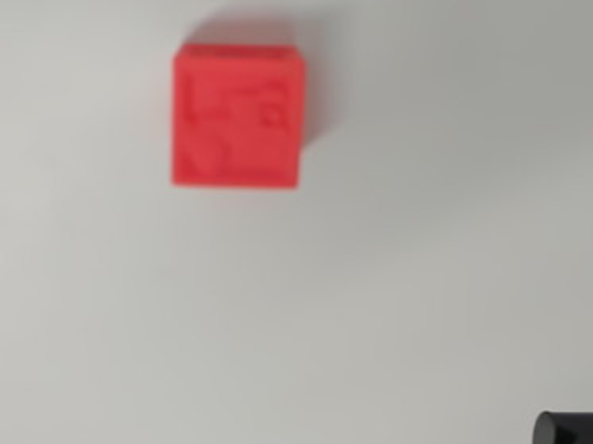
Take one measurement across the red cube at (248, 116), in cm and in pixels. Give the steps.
Actual size ≈ 5.3 cm
Opposite edges: (174, 116), (302, 116)
Size in the image = 302 − 174 = 128 px
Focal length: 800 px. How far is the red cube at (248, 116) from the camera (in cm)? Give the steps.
Distance = focal length × actual size ÷ size in the image = 800 × 5.3 ÷ 128 = 33.1 cm
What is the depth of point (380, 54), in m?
0.372
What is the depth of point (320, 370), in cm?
42.1
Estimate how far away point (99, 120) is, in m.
0.384
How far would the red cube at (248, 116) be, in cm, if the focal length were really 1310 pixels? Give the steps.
Distance = focal length × actual size ÷ size in the image = 1310 × 5.3 ÷ 128 = 54.2 cm
